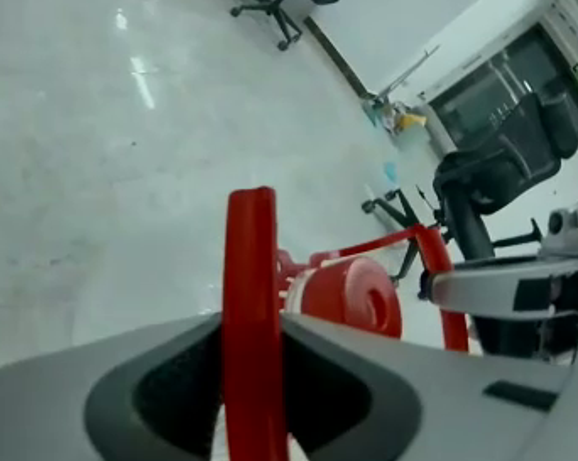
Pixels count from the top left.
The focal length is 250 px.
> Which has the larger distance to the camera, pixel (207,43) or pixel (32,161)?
Pixel (207,43) lies farther out.
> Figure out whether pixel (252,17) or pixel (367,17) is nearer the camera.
Pixel (252,17), by the look of it.
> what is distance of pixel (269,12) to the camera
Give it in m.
Close to 1.38 m.
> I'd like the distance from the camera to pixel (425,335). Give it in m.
The camera is 1.42 m from pixel (425,335).
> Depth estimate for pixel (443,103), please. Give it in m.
It's about 3.62 m away.
